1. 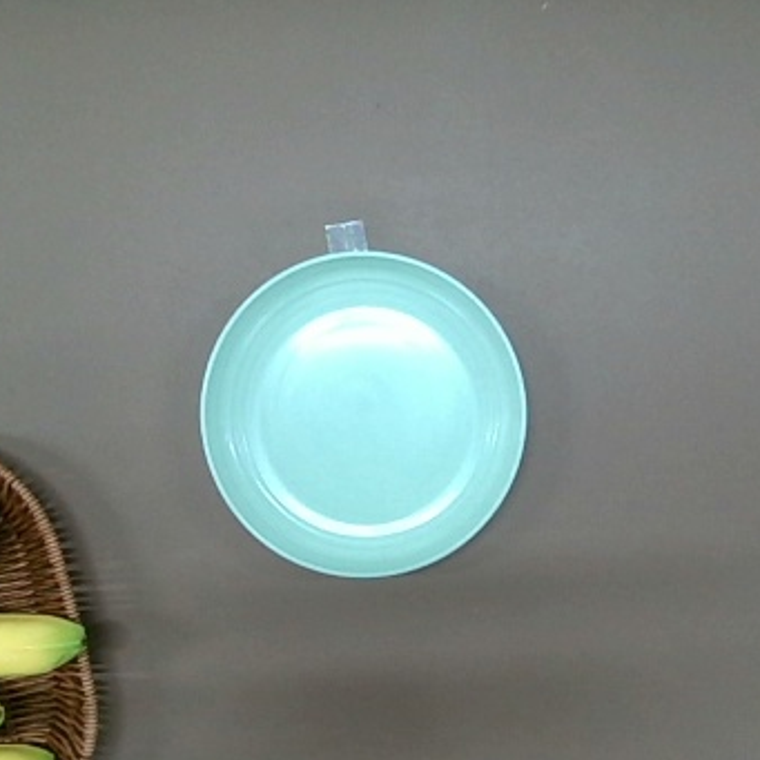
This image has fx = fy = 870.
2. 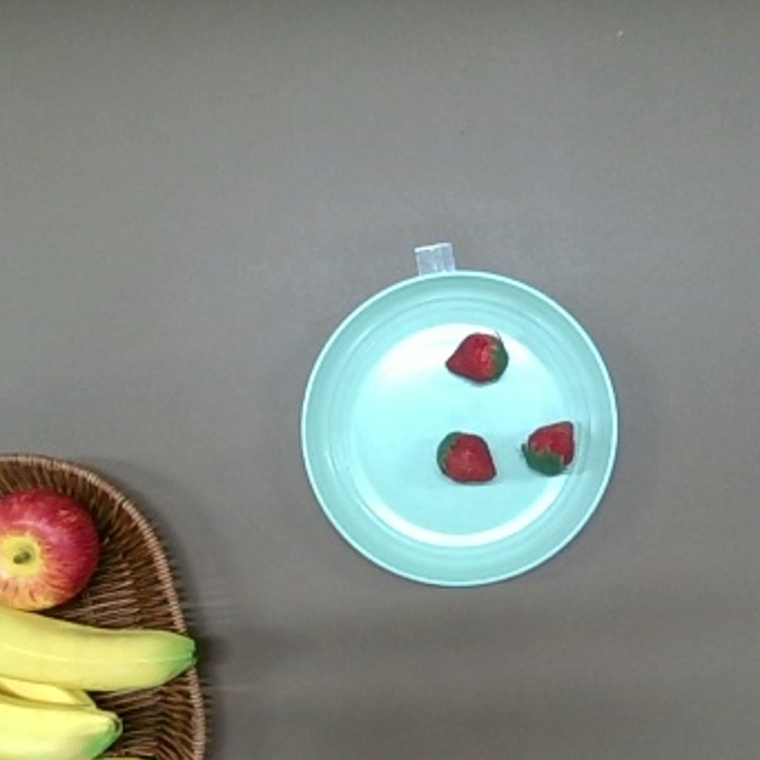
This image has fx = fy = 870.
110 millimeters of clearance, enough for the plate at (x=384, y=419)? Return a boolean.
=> false
